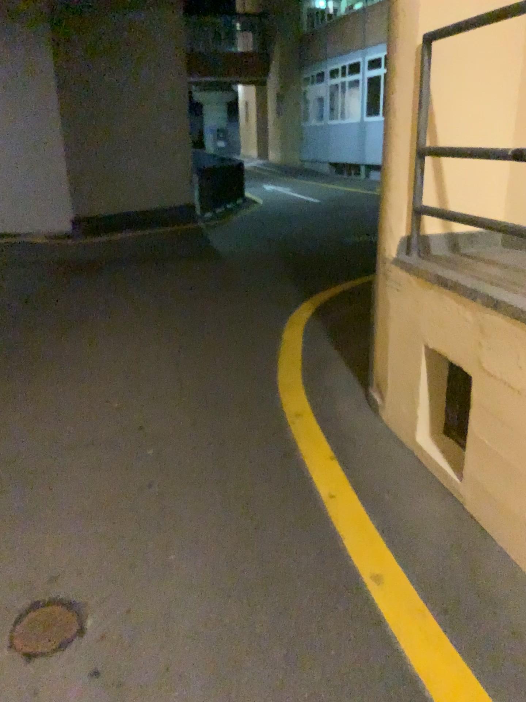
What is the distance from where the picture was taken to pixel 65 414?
3.30 m

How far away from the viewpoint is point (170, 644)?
70.6 inches

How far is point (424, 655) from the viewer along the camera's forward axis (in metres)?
1.73

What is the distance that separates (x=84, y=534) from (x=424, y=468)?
1492 mm

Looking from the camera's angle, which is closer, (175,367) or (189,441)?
(189,441)

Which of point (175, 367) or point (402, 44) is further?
point (175, 367)

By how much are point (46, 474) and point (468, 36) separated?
2.73 m

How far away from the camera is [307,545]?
2215 mm

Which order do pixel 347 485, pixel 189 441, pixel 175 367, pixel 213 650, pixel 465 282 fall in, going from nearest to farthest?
1. pixel 213 650
2. pixel 465 282
3. pixel 347 485
4. pixel 189 441
5. pixel 175 367

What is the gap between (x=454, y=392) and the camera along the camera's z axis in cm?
257

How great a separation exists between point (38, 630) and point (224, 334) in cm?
286

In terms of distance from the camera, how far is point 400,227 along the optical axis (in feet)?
9.28

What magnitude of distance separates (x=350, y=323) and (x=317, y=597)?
2.92 meters

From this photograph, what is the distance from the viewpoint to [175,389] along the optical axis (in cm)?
360

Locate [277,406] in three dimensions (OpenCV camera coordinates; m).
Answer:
(0.08, 0.36, 3.36)

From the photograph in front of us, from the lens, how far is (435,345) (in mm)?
2533

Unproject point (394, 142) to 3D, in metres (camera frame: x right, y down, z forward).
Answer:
(0.62, -0.93, 2.75)

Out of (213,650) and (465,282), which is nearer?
(213,650)

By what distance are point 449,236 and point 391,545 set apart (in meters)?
1.46

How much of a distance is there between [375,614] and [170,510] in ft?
3.10

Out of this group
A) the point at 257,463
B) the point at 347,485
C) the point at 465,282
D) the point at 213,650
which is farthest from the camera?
the point at 257,463

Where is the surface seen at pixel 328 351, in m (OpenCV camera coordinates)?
(0.47, 0.05, 4.12)

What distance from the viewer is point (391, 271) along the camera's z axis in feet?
9.45
